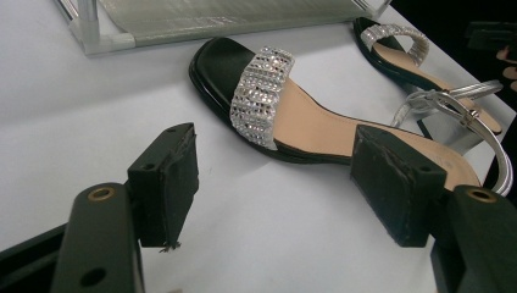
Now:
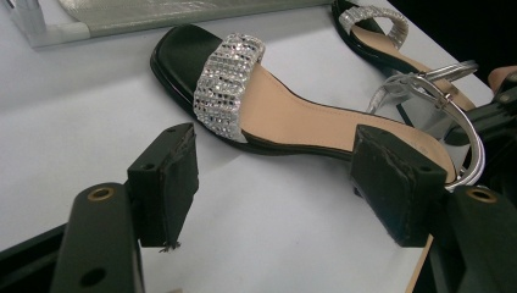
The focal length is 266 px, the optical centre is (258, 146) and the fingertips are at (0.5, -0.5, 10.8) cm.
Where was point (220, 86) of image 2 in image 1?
[256, 95]
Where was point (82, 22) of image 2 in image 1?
[129, 33]
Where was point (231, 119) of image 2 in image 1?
[265, 126]
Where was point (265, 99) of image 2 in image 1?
[293, 109]
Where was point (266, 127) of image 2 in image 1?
[295, 136]
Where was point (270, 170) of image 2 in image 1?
[297, 178]
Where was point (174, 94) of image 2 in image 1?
[210, 101]
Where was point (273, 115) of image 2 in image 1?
[302, 125]
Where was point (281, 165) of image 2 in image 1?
[308, 173]
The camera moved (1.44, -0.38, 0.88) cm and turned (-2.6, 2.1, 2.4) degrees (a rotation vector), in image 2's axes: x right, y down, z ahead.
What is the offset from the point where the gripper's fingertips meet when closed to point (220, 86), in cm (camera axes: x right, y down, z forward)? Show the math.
Match in image 1: (256, 95)
Lens distortion: small
With the camera's turn undone = (256, 95) rotated by (2.6, -2.1, -2.4) degrees = (244, 83)
Parallax in x = 244 - 220 = 24 px
Pixels from centre = 244 - 258 = -14 px
Depth = (focal length · move right - pixels from centre · move ahead) / parallax = (266 · 1.44 - (-14) · 0.88) / 24 = (383.04 - (-12.32)) / 24 = 395.36 / 24 = 16.5 cm
Right of the camera = (x - centre x) · depth / focal length = (220 - 258) · 16.5 / 266 = -2.4 cm
Down from the camera = (y - centre y) · depth / focal length = (86 - 146) · 16.5 / 266 = -3.7 cm
Offset = (right, down, depth) - fingertips = (-2.4, -3.7, 16.5) - (0.5, -0.5, 10.8) = (-2.9, -3.2, 5.7) cm
Between the fingers? no
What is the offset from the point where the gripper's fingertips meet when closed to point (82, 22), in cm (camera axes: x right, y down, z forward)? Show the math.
Match in image 1: (129, 33)
Lens distortion: small
With the camera's turn undone = (129, 33) rotated by (2.6, -2.1, -2.4) degrees = (109, 22)
Parallax in x = 109 - 82 = 27 px
Pixels from centre = 109 - 258 = -149 px
Depth = (focal length · move right - pixels from centre · move ahead) / parallax = (266 · 1.44 - (-149) · 0.88) / 27 = (383.04 - (-131.12)) / 27 = 514.16 / 27 = 19.0 cm
Right of the camera ≈ -12.8 cm
Down from the camera ≈ -9.0 cm
Offset = (right, down, depth) - fingertips = (-12.8, -9.0, 19.0) - (0.5, -0.5, 10.8) = (-13.3, -8.5, 8.2) cm
Between the fingers? no
